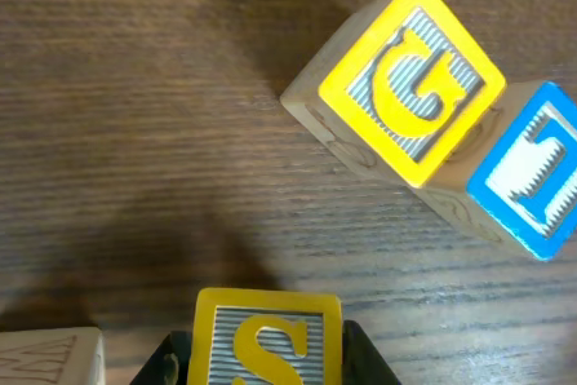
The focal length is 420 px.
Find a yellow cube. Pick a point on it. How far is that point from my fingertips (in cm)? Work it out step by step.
Where the fingertips would meet: at (249, 353), depth ≈ 9.5 cm
Yellow cube: at (266, 361), depth ≈ 8.2 cm
Forward = object depth − fingertip depth = 8.2 − 9.5 = -1.3 cm
Right of the fingertips ≈ 0.4 cm
Down from the fingertips ≈ -0.3 cm
Straight-line distance = √(forward² + right² + down²) = √((-1.3)² + 0.4² + (-0.3)²) = 1.4 cm
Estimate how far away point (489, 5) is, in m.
0.115
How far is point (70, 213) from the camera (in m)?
0.105
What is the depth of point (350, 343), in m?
0.084
